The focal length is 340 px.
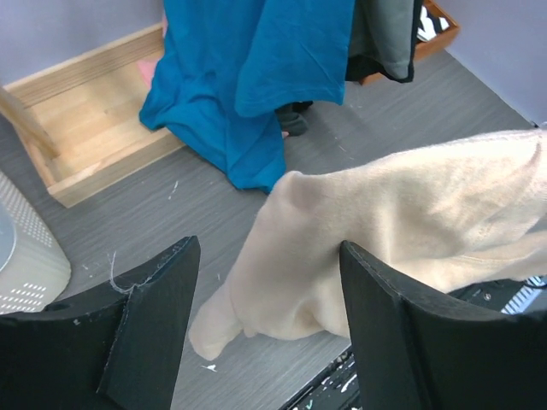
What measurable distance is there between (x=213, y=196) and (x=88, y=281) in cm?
23.2

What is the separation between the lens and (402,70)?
14.24 inches

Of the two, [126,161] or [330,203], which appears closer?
[330,203]

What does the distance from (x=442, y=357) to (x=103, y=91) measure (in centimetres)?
71.5

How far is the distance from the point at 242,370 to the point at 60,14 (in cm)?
67.1

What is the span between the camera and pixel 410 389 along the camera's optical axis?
76 mm

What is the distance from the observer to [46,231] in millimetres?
491

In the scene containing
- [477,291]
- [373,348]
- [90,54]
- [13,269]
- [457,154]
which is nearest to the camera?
[373,348]

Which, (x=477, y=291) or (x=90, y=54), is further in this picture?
(x=90, y=54)

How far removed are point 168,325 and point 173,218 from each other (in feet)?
1.528

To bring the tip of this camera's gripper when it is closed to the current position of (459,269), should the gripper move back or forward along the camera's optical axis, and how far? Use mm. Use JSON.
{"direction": "forward", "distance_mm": 60}

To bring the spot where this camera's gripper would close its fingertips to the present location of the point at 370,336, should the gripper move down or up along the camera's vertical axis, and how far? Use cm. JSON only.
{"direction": "down", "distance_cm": 2.3}

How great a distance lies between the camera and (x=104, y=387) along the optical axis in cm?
7.1

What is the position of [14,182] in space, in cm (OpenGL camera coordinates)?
(-43.2, 4.0, -55.3)

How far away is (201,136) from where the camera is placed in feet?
1.794

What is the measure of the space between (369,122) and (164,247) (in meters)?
0.450

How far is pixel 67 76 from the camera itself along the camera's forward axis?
0.608 metres

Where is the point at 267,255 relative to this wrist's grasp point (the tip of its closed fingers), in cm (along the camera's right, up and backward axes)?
(-0.1, -0.7, -1.2)

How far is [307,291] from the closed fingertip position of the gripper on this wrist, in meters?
0.041

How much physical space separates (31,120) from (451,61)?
2.737ft

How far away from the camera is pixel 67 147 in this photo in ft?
1.910

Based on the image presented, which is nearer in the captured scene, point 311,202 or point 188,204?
point 311,202

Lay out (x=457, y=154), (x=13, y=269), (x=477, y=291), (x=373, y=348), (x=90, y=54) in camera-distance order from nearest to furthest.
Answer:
1. (x=373, y=348)
2. (x=457, y=154)
3. (x=13, y=269)
4. (x=477, y=291)
5. (x=90, y=54)

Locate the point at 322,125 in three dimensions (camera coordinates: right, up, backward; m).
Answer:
(0.095, 0.156, -0.649)

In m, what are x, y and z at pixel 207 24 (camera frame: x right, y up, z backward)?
(-0.092, 0.252, -0.459)

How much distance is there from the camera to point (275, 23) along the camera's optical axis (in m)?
0.321

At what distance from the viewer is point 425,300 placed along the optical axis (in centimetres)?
8.1
